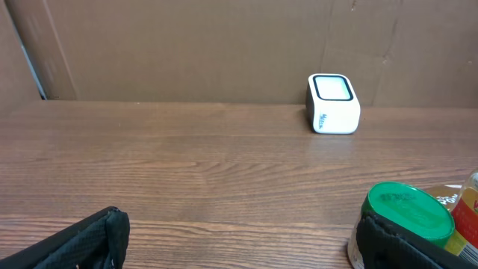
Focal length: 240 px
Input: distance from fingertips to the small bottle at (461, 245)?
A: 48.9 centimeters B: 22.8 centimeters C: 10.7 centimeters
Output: B
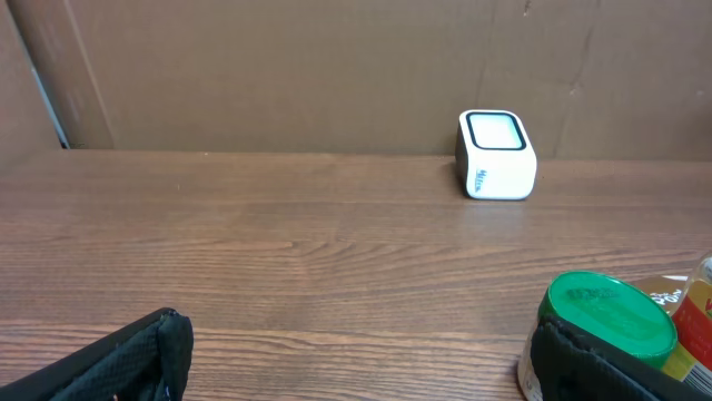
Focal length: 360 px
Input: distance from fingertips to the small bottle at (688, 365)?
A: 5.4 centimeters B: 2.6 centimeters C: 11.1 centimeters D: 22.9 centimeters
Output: D
